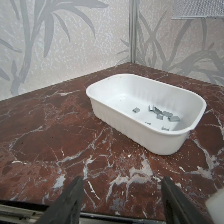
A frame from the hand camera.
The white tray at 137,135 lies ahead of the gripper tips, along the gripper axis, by 4.9 in.
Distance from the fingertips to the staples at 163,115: 9.9 in.
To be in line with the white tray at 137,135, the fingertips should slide 1.2 in to the right.
